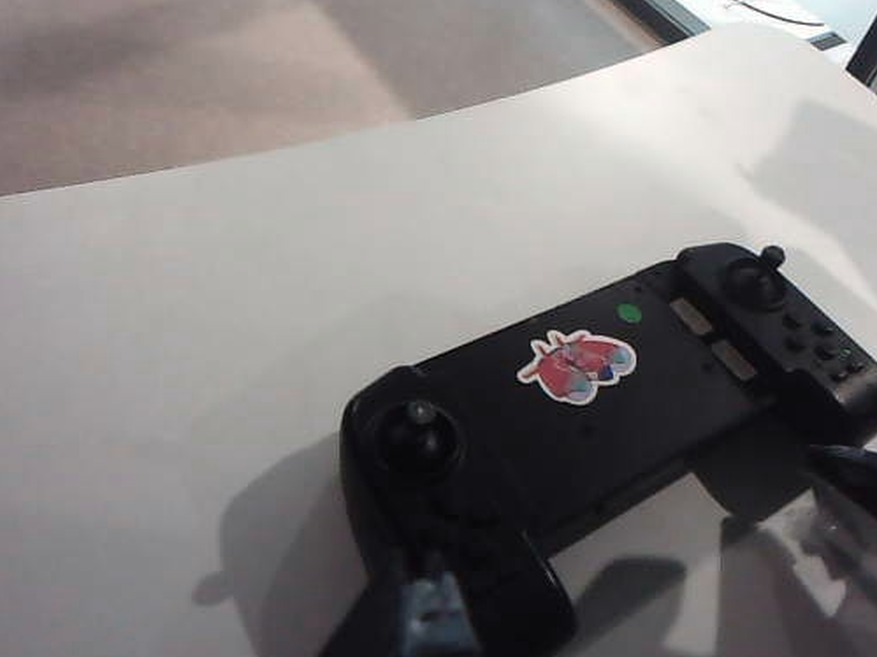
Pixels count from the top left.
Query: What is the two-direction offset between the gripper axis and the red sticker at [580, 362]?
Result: Right by 4.4 cm, then down by 10.9 cm
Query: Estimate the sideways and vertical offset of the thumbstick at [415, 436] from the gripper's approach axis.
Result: Left by 1.6 cm, then down by 10.1 cm
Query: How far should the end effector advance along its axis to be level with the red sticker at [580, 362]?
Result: 19.4 cm
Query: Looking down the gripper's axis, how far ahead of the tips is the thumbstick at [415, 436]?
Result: 14.1 cm
